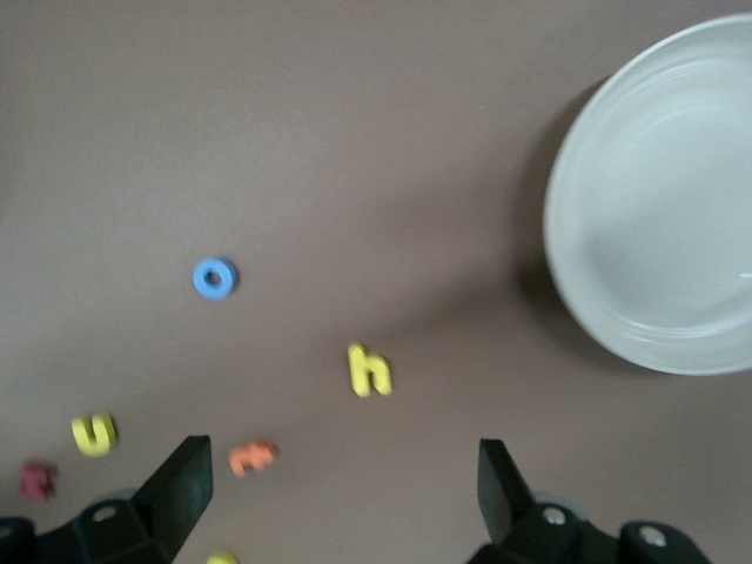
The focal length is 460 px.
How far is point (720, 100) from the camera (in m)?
0.258
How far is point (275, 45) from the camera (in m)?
0.260
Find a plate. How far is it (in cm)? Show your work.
Position in the image: (649, 212)
Opposite edges: (648, 49), (648, 367)
Size in the image = 367 − 49 = 318 px
Real size ≈ 18.0 cm
Depth = focal length × real size / size in the image = 460 × 18.0 / 318 = 26.0 cm
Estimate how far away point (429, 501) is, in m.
0.328
